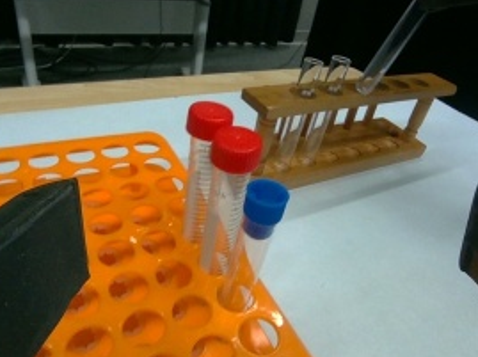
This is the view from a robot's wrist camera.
Prompt: What is the distance between the blue cap at (x=265, y=199) and the orange rack at (x=146, y=336), measured point to point? Answer in inches.
Response: 3.3 in

Prompt: the blue cap at (x=265, y=199) how wide
Answer in inches.
Response: 0.6 in

Prompt: Which has the larger depth value, the blue cap at (x=265, y=199) or the orange rack at (x=146, y=336)?
Response: the orange rack

